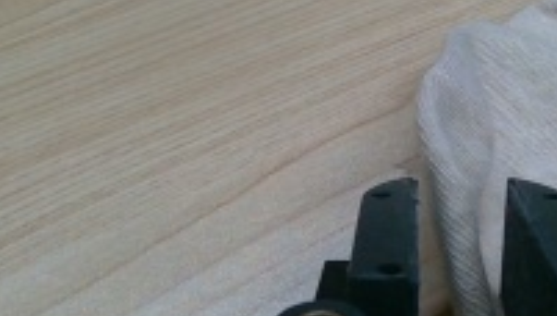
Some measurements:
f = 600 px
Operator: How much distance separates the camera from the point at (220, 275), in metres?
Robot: 0.127 metres.
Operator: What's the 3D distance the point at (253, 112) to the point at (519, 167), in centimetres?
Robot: 6.7 centimetres.
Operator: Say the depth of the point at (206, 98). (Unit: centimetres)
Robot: 16.0 centimetres.
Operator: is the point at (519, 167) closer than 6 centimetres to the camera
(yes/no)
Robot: No.
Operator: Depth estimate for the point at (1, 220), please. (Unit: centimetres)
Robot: 14.2 centimetres.
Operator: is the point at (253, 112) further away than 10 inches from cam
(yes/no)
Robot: No.
